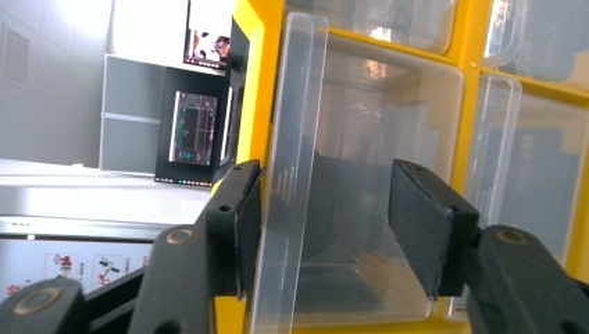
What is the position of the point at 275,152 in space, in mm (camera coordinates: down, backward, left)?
(-5, -105, 7)

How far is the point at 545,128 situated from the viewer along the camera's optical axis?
0.157 m

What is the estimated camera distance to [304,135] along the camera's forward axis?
10.8 cm

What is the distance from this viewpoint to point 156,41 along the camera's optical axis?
10.161 feet

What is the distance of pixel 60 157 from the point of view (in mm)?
2686

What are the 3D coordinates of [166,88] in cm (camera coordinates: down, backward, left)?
(-39.7, -151.6, 65.2)

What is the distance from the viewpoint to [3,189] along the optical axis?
1.068 metres

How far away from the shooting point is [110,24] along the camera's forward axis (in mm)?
3008

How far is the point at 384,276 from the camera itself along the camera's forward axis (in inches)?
4.78

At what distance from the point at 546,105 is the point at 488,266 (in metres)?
0.141

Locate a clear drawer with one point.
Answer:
(347, 188)

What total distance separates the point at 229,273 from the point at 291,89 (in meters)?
0.064

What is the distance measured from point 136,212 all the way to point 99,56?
8.807 ft

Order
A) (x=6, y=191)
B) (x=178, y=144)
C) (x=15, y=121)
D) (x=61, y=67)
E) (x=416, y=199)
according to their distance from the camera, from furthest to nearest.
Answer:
(x=61, y=67) → (x=15, y=121) → (x=178, y=144) → (x=6, y=191) → (x=416, y=199)

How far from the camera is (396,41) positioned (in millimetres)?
130

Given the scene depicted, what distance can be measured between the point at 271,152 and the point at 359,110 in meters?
0.050

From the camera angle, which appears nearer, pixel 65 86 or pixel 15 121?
pixel 15 121

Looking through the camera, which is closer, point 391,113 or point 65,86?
point 391,113
